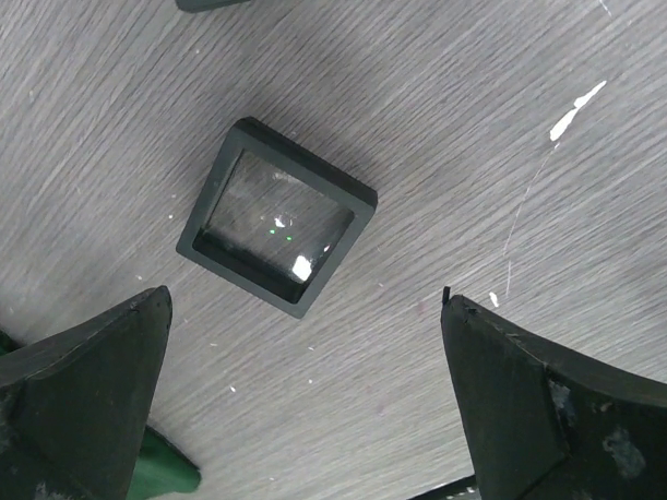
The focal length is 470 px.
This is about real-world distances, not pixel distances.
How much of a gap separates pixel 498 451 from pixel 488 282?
127 mm

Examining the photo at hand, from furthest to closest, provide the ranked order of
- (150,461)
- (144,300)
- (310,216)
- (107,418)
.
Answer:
(150,461) > (310,216) > (144,300) > (107,418)

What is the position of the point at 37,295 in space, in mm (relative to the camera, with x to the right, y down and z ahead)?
(-176, 27, 271)

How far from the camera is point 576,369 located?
0.087 m

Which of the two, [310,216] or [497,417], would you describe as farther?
[310,216]

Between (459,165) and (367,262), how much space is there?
0.062 m

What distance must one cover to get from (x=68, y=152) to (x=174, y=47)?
79 millimetres

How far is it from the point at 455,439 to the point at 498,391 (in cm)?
18.4

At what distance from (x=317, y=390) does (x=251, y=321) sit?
5.6cm

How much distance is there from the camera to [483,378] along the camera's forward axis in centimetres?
11.6

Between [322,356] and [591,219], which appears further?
[322,356]

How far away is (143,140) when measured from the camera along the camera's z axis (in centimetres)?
21.9

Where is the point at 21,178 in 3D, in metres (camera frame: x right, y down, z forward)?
(-0.163, -0.037, 0.238)

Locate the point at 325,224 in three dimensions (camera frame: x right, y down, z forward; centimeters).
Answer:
(-0.4, -1.2, 22.5)

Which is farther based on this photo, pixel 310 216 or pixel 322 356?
pixel 322 356

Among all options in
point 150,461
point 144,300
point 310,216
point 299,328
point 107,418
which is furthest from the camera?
point 150,461

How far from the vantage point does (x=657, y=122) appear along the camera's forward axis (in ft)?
0.609

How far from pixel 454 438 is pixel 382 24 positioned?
219 mm

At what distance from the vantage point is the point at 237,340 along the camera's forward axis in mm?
263

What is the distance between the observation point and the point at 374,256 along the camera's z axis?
0.748 feet

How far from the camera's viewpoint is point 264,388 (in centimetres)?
27.5

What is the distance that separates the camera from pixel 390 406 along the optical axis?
0.878 feet

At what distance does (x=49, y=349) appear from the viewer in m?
0.093
